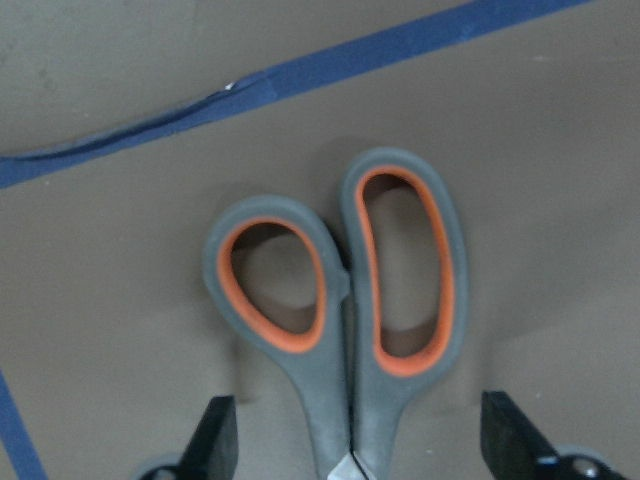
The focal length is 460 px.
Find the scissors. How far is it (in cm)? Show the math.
Location: (352, 422)
Endpoints: (270, 357), (467, 279)
Apparent size = sqrt((467 - 270)^2 + (357 - 279)^2) = 212 px
Real size ≈ 6.6 cm
Depth = focal length * real size / apparent size = 460 * 6.6 / 212 = 14.3 cm
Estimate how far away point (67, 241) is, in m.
0.15
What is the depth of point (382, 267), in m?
0.15
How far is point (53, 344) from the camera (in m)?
0.15
